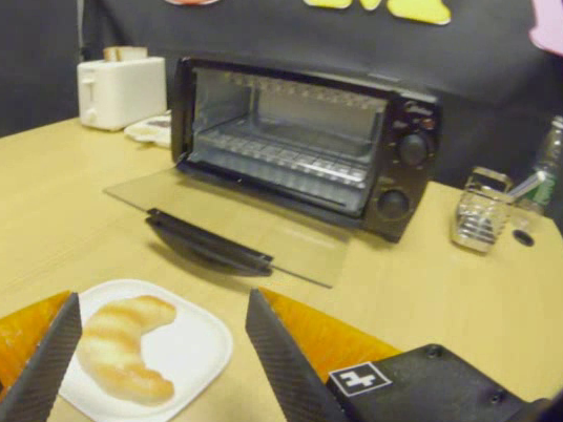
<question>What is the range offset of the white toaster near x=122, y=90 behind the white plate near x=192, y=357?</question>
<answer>Just about 38.1 cm.</answer>
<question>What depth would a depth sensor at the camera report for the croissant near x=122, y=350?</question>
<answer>19.3 cm, roughly.</answer>
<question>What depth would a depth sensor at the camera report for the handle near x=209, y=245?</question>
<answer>32.3 cm.</answer>
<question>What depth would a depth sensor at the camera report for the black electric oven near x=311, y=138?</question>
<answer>It's roughly 63.4 cm from the lens.</answer>
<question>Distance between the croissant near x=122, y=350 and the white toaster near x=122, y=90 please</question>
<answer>~62.7 cm</answer>
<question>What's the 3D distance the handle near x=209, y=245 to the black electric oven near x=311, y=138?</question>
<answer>They're about 38.9 cm apart.</answer>
